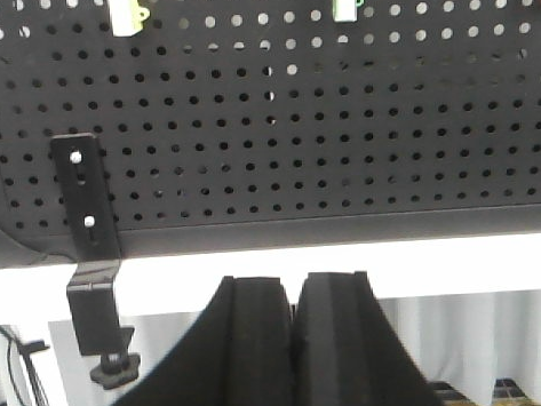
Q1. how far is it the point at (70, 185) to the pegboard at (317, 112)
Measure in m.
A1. Around 0.170 m.

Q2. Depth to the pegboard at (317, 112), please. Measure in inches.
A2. Around 14.4 in.

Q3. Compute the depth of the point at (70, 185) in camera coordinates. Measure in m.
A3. Around 0.380 m.

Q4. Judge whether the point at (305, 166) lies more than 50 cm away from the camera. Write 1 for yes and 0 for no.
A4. 0

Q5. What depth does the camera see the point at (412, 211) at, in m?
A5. Around 0.391 m.

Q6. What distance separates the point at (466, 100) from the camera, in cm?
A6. Around 35.7 cm.

